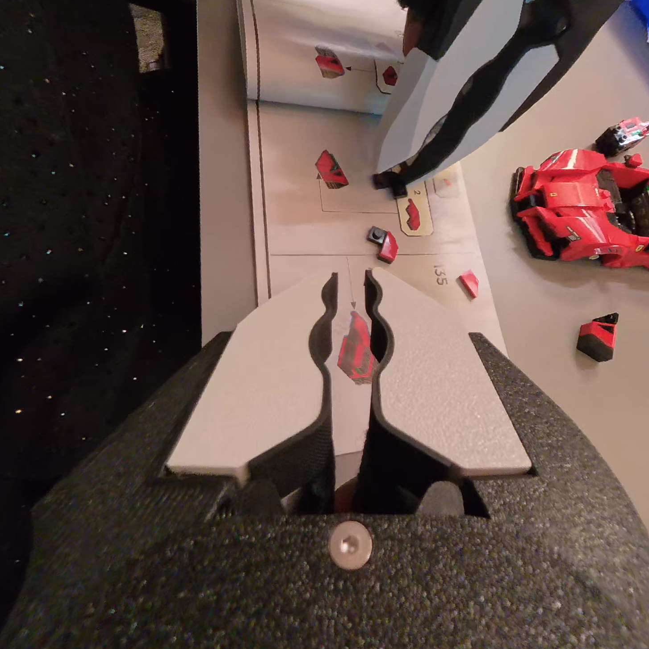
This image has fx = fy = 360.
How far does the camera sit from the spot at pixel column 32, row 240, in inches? About 5.4 in
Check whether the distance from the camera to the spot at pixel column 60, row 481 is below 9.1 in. Yep
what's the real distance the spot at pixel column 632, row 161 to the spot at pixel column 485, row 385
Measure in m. About 0.228 m
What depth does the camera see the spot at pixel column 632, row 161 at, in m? About 0.199 m
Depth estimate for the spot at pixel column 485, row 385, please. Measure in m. About 0.079 m
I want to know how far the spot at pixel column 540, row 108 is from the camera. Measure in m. About 0.241 m
